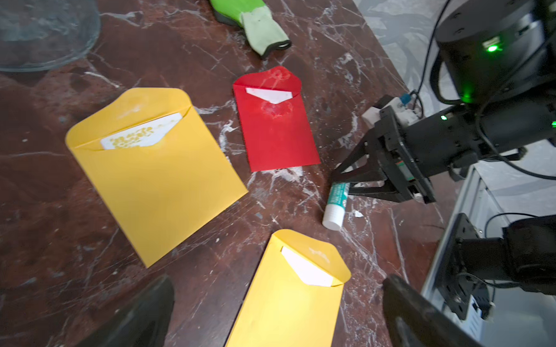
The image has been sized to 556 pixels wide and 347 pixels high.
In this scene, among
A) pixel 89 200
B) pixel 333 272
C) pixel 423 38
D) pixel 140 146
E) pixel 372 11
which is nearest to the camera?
pixel 89 200

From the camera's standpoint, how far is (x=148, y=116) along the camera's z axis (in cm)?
19.9

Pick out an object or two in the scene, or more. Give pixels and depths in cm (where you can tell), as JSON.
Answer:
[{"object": "glass vase", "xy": [37, 27]}, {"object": "green glove", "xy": [247, 9], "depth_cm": 31.5}]

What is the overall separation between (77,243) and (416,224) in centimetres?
45.0

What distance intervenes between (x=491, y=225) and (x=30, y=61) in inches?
32.77

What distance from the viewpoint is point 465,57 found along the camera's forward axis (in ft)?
0.492

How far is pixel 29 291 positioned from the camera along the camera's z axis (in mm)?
140

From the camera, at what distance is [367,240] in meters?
0.305

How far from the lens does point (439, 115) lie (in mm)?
211

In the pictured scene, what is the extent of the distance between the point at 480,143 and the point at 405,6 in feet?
1.799

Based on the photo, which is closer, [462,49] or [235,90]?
[462,49]

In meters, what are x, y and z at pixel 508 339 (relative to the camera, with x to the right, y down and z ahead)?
(0.429, 0.288, 0.401)

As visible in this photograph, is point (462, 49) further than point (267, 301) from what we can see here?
No

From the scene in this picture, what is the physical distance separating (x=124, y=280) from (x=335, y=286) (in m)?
0.209

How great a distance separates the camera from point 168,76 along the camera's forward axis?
0.230 metres

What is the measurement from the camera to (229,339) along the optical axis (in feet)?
0.608

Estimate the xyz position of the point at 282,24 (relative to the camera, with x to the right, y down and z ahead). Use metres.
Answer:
(0.008, -0.245, 0.362)

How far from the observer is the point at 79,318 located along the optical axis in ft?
0.483
